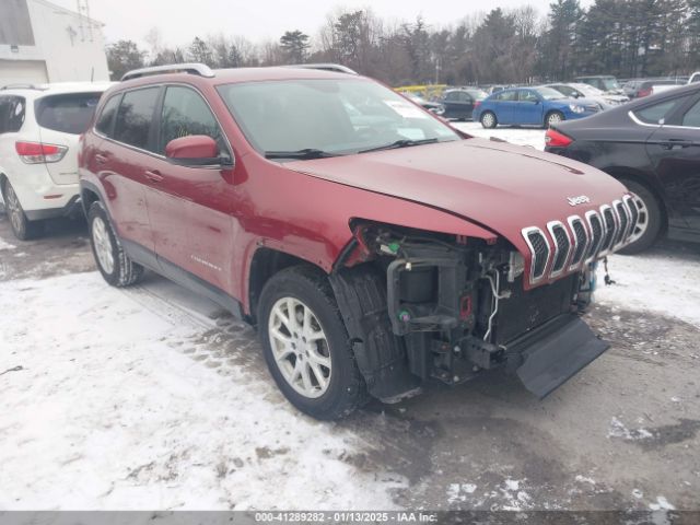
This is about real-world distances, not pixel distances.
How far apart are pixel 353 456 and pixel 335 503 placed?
334mm

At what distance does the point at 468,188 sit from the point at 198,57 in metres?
51.5

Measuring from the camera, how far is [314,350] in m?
2.98

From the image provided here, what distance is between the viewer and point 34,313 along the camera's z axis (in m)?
4.83

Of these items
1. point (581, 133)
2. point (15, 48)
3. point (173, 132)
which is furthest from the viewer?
point (15, 48)

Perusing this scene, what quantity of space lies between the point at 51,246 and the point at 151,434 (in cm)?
489

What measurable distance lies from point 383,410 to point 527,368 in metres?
0.87

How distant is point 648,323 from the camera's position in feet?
13.6

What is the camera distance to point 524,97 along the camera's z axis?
1908cm

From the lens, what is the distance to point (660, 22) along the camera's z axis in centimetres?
5381

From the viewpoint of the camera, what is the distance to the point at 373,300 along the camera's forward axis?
2.69 metres

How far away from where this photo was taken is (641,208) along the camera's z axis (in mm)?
5297

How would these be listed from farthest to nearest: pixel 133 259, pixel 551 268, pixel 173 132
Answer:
pixel 133 259
pixel 173 132
pixel 551 268

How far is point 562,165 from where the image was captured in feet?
10.8

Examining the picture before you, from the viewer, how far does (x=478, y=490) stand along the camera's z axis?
8.40ft

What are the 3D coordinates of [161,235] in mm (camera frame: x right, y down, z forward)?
(-1414, -201, 4164)

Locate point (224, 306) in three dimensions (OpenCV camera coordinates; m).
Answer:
(-0.83, 0.29, 3.70)

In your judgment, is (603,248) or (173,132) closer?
(603,248)

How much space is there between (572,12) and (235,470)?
70.8 metres

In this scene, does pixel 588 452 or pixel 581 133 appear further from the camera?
pixel 581 133

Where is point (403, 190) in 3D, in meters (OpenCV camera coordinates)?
(0.25, -0.33, 2.59)

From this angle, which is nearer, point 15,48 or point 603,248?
point 603,248

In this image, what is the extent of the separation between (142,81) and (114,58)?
56.7 m
